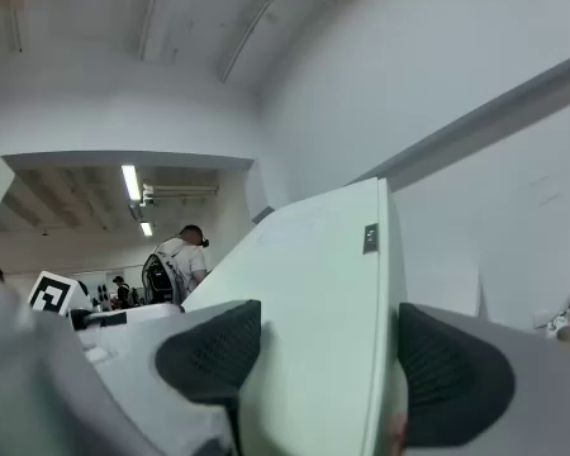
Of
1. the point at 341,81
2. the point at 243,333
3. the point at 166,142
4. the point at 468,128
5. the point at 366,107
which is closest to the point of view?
the point at 243,333

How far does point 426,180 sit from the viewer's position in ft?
2.962

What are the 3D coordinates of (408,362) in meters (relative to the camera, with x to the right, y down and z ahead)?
(0.053, 0.064, 0.067)

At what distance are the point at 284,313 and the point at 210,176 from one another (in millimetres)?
4491

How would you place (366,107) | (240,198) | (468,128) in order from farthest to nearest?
(240,198), (366,107), (468,128)

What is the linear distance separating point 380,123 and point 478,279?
3.248 ft

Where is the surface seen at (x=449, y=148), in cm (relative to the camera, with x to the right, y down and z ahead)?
(89.5, -43.5, 75.8)

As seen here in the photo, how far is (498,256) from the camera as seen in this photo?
60.5cm

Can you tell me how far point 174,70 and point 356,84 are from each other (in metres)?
1.945

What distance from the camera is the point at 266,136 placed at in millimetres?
2030

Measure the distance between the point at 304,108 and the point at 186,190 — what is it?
3.142 metres

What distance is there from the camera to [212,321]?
0.240 ft

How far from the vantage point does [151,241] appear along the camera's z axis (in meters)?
4.729

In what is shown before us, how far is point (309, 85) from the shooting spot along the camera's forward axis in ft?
4.572

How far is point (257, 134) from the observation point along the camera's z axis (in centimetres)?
200.2

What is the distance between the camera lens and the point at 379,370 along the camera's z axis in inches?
2.35

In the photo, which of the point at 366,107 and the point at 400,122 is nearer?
the point at 400,122

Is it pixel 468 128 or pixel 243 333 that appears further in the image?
pixel 468 128

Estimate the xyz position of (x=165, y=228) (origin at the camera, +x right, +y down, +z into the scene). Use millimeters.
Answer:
(-3236, 62, 4979)

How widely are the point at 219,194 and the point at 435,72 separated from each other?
3934mm

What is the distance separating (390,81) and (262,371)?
4.362ft

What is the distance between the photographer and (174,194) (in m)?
3.631

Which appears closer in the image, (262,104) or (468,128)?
(468,128)
